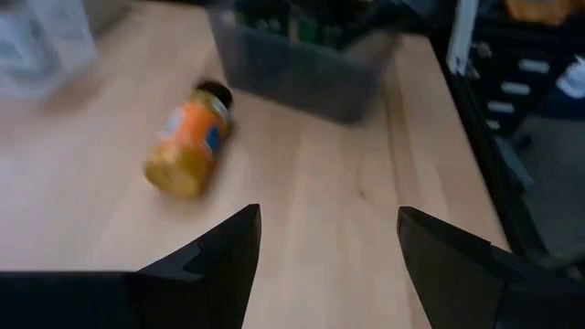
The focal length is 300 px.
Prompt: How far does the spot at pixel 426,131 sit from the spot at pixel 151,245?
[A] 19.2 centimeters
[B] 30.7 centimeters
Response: B

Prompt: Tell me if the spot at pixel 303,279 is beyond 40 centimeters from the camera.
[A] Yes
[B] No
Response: B

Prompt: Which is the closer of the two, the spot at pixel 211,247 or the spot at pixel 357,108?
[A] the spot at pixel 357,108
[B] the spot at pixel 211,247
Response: B

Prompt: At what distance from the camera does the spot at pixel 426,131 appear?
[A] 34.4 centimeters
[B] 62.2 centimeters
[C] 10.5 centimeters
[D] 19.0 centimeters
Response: A

